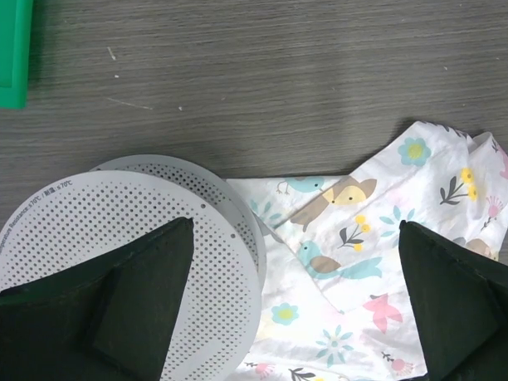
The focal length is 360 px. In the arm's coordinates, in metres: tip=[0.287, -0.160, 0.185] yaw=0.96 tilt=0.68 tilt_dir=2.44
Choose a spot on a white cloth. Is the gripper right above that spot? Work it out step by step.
White cloth: pixel (442, 181)
Where the gripper would land: (284, 166)
Gap right in the image ≈ 0.129 m
Gap up in the image ≈ -0.010 m
Image right, in the arm's axes = (cos(yaw), sin(yaw)) = (cos(0.96), sin(0.96)) = (0.574, 0.819)
Image up, in the arm's axes = (-sin(yaw), cos(yaw)) = (-0.819, 0.574)
Move = gap right × image right + gap up × image up = 0.129 × (0.574, 0.819) + (-0.010) × (-0.819, 0.574) = (0.082, 0.100) m
New position = tip + move = (0.287, -0.160) + (0.082, 0.100) = (0.369, -0.060) m
Distance to move = √(0.082² + 0.100²) = 0.129 m
Lined up (within 0.02 m)? 0.129 ≥ 0.02, so no
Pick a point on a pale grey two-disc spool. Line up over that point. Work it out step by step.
Pale grey two-disc spool: pixel (102, 207)
Where the gripper would land: (284, 166)
Gap right in the image ≈ -0.128 m
Gap up in the image ≈ -0.018 m
Image right, in the arm's axes = (cos(yaw), sin(yaw)) = (cos(0.96), sin(0.96)) = (0.574, 0.819)
Image up, in the arm's axes = (-sin(yaw), cos(yaw)) = (-0.819, 0.574)
Move = gap right × image right + gap up × image up = -0.128 × (0.574, 0.819) + (-0.018) × (-0.819, 0.574) = (-0.059, -0.115) m
New position = tip + move = (0.287, -0.160) + (-0.059, -0.115) = (0.228, -0.275) m
Distance to move = √((-0.059)² + (-0.115)²) = 0.129 m
Lined up to begin with (within 0.02 m)? 0.129 ≥ 0.02, so no
